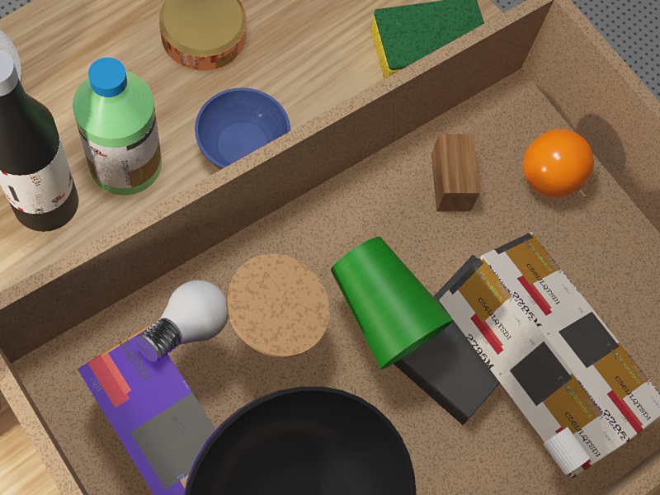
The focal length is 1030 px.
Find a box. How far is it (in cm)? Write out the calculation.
Location: (150, 413)
Edges: (120, 438), (192, 392)
Span in the image = √((192 − 120)² + (438 − 392)²) = 85 px
Real span ≈ 6.4 cm
Distance = focal length × real span ÷ span in the image = 1030 × 6.4 ÷ 85 = 77.6 cm
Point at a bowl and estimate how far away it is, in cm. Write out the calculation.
Location: (238, 124)
Edges: (198, 143), (275, 100)
Span in the image = √((275 − 198)² + (143 − 100)²) = 88 px
Real span ≈ 8.4 cm
Distance = focal length × real span ÷ span in the image = 1030 × 8.4 ÷ 88 = 98.3 cm
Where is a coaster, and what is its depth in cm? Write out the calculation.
Location: (277, 305)
Edges: (239, 267), (315, 343)
Span in the image = √((315 − 239)² + (343 − 267)²) = 107 px
Real span ≈ 8.7 cm
Distance = focal length × real span ÷ span in the image = 1030 × 8.7 ÷ 107 = 83.7 cm
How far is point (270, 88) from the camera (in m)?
1.02
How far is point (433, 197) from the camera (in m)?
0.99
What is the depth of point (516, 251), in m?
0.88
